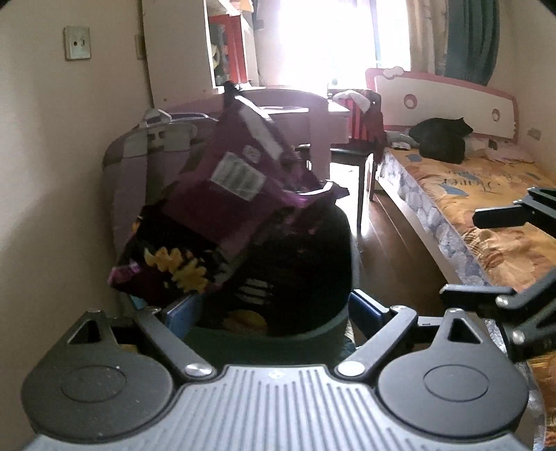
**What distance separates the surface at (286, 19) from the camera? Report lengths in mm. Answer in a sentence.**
From the viewpoint of this photo, the surface at (286, 19) is 1386 mm away.

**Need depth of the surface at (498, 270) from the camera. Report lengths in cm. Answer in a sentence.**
The surface at (498, 270) appears at a camera distance of 53.9 cm.

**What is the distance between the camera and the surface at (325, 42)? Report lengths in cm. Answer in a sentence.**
In this image, the depth of the surface at (325, 42) is roughly 150.7 cm.

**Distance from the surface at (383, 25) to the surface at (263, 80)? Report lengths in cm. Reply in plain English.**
Straight-line distance, the surface at (263, 80) to the surface at (383, 25): 105.6 cm.

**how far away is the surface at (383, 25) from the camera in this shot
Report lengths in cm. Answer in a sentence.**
The camera sees the surface at (383, 25) at a depth of 139.7 cm.

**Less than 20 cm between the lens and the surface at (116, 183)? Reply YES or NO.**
NO.

